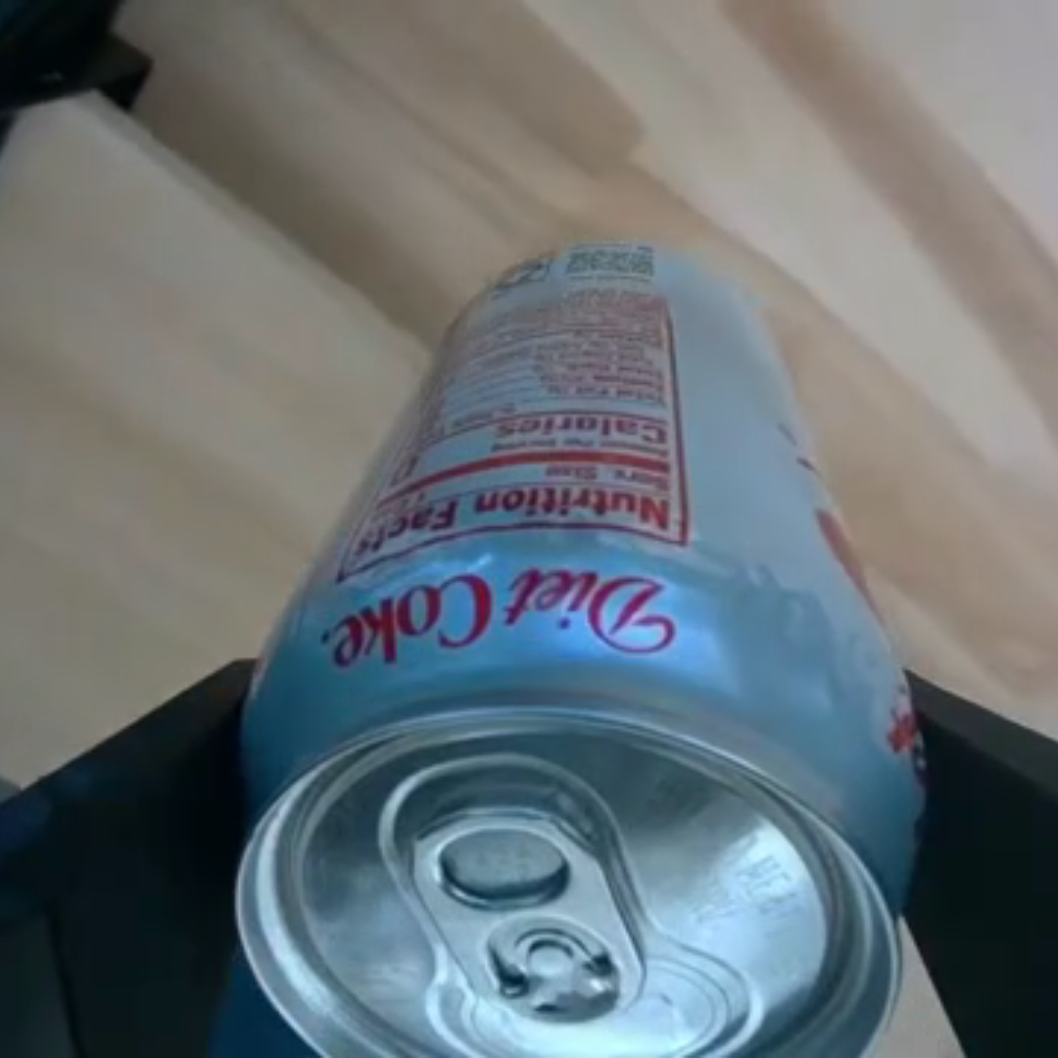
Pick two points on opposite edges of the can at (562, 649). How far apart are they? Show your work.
True span ≈ 5.7 cm
Endpoints: (268, 647), (891, 653)
Span in the image = √((891 - 268)² + (653 - 647)²) = 623 px
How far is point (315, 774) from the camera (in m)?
0.080
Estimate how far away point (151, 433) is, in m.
0.228
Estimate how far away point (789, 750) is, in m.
0.075
